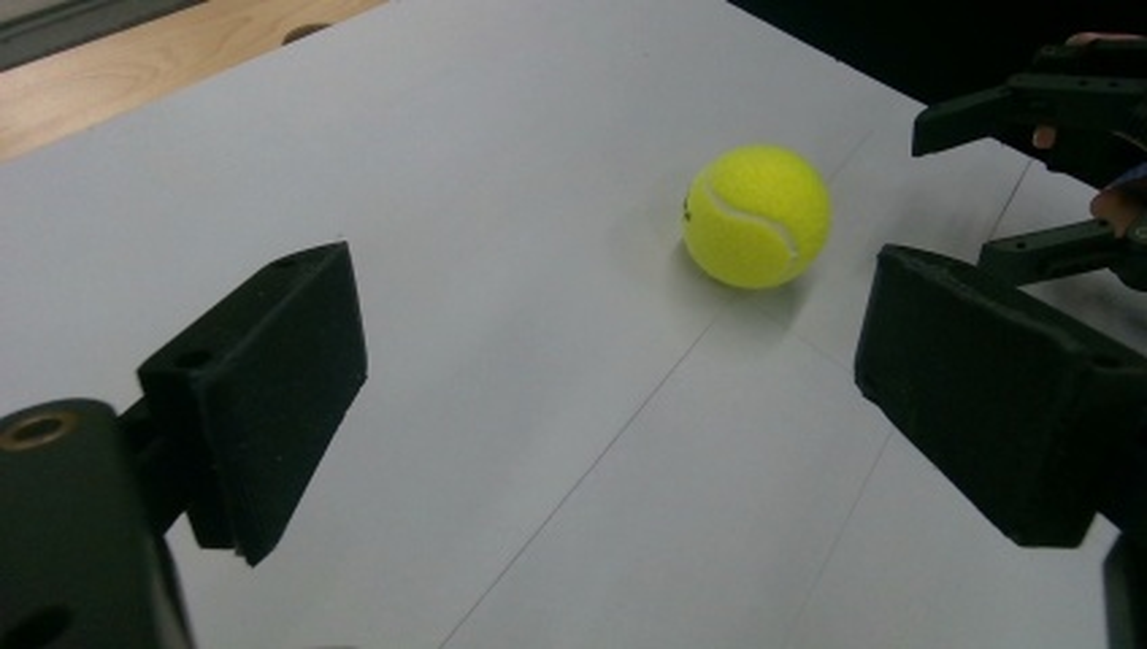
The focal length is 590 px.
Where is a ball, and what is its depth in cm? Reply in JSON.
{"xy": [756, 214], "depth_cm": 24.8}
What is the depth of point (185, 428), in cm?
6.5
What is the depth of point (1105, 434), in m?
0.062
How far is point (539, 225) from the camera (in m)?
0.300
